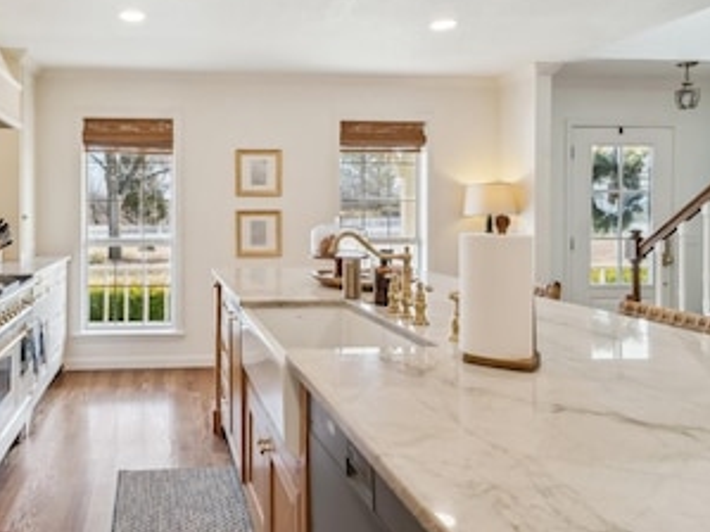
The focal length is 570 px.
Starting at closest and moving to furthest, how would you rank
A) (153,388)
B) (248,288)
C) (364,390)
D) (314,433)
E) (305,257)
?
(364,390) → (314,433) → (248,288) → (153,388) → (305,257)

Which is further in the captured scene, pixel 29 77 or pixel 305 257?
pixel 305 257

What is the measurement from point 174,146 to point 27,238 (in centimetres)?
138

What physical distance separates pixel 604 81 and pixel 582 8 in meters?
2.33

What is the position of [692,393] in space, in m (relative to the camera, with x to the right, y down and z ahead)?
(0.59, 0.22, 1.27)

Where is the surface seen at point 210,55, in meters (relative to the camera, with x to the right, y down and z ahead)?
(-1.08, -1.55, 3.95)

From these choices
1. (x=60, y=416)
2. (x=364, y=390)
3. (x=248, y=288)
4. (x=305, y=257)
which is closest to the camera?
(x=364, y=390)

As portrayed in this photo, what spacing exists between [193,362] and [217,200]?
53.7 inches

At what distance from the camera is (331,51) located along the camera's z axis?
4.04 m

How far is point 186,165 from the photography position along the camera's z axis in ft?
14.9

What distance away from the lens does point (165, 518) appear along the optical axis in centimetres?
237

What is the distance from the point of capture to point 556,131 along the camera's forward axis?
555 centimetres

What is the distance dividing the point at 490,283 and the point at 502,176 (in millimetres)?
4272

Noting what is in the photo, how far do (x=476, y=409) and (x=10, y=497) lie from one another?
230cm

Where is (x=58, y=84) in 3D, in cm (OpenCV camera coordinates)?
(-241, -147, 412)

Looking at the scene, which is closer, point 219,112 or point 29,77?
point 29,77

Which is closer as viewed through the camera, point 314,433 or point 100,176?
point 314,433

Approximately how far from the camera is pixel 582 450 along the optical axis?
36.9 inches

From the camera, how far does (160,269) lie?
4640mm

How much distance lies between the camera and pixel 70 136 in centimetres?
419

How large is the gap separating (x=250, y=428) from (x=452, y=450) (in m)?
1.53

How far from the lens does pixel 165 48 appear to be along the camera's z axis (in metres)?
3.68

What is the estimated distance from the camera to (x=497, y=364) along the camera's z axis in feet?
4.38
